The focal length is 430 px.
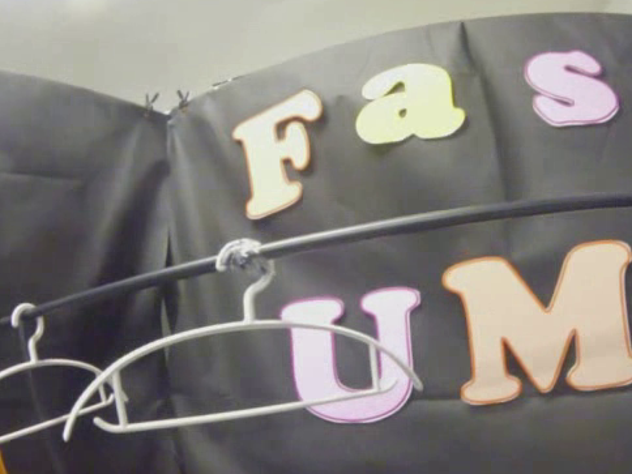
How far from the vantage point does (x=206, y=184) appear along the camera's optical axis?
1166mm

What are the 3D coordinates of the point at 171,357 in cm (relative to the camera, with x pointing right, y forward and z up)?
(-40.7, 105.1, -34.7)

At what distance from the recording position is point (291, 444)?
0.830 meters

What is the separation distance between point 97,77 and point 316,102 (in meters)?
0.754

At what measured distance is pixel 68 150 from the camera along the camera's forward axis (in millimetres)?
1049

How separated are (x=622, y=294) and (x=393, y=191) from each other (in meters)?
0.514

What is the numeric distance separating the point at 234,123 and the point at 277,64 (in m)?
0.235

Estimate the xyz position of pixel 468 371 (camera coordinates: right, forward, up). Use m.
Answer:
(0.285, 0.701, -0.281)

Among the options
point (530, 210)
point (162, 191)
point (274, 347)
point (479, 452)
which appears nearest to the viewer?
point (530, 210)

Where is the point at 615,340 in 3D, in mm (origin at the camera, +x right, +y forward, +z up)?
(524, 570, -180)

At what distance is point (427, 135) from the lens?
2.814 feet

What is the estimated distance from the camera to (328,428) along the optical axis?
2.625 feet

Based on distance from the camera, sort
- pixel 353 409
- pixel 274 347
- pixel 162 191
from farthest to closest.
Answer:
pixel 162 191 → pixel 274 347 → pixel 353 409

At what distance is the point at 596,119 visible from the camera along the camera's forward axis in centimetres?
69.4

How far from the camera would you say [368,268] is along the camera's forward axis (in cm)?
87.2

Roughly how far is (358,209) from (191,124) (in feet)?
2.287

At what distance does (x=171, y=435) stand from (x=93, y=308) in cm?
44.6

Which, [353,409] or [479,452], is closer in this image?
[479,452]

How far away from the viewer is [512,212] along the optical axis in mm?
367

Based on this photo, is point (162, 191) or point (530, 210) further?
point (162, 191)

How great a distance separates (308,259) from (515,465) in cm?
67.0

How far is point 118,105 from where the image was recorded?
1.129 m
